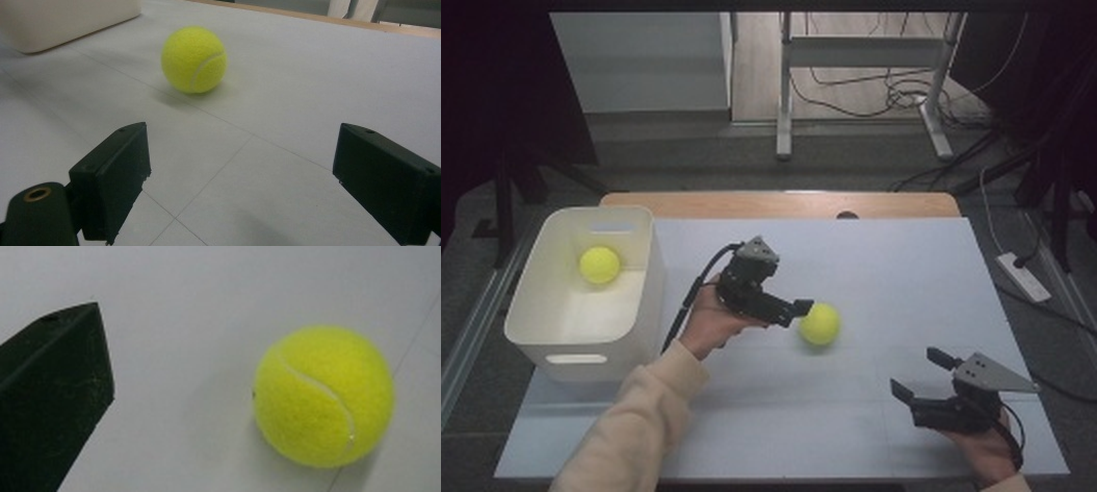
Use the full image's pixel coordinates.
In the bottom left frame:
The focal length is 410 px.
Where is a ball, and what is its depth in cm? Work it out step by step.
Pixel: (325, 395)
Endpoints: (253, 397), (395, 397)
Size in the image = 395 - 253 = 142 px
True size: about 6.3 cm
Distance from the camera = focal length * true size / size in the image = 410 * 6.3 / 142 = 18.2 cm
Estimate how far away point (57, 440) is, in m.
0.072
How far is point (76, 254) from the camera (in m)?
0.255
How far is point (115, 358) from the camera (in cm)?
22.2
